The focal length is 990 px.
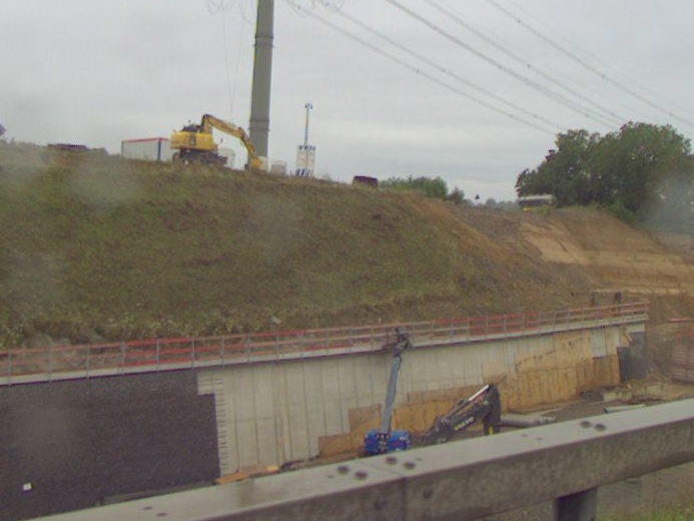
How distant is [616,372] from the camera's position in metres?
75.8

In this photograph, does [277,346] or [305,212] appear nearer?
[277,346]

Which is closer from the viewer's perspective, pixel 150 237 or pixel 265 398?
pixel 265 398

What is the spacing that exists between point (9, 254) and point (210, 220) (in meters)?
15.5

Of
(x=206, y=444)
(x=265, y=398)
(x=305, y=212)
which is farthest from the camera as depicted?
(x=305, y=212)

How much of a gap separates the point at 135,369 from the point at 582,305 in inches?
1723

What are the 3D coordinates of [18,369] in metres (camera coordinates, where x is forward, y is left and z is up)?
(40.55, 13.74, -4.41)

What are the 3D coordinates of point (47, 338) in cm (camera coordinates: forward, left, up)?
(4589, 1414, -355)

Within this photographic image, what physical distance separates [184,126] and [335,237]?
602 inches

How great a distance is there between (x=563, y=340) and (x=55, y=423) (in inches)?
1576

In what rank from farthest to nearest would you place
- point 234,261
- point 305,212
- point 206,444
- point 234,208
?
point 305,212 → point 234,208 → point 234,261 → point 206,444

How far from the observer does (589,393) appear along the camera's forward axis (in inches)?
2823

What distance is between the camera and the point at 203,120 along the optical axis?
75.7m

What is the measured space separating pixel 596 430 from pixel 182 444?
26321mm

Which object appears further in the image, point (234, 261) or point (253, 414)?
point (234, 261)

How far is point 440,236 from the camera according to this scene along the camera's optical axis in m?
76.9

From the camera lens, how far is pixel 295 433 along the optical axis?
51634 mm

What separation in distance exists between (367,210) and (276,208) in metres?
9.16

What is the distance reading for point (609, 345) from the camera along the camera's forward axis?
248 ft

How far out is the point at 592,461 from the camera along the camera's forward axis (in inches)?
2014

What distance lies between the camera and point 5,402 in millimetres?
40205

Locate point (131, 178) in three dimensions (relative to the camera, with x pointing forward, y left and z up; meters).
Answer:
(61.89, 13.65, 5.00)

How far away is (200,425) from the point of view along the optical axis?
47.0m
